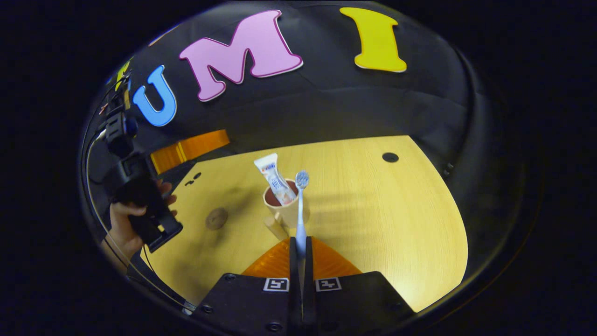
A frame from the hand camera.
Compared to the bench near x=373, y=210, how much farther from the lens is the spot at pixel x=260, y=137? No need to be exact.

By about 268 mm.

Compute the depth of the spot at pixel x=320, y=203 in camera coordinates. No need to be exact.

I'd estimate 353 mm.

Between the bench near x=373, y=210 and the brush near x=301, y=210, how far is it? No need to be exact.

217 mm

